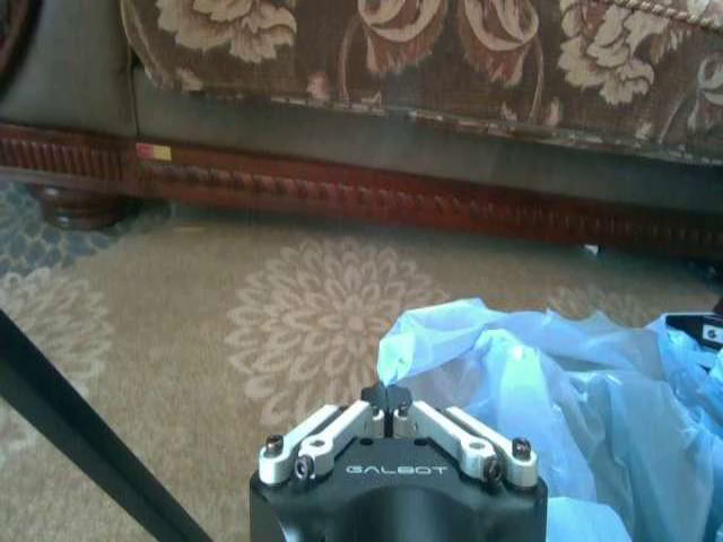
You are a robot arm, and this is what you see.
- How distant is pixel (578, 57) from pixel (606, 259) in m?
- 0.566 meters
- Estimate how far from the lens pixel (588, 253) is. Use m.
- 1.013 meters
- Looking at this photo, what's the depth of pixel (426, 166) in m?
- 0.737 meters
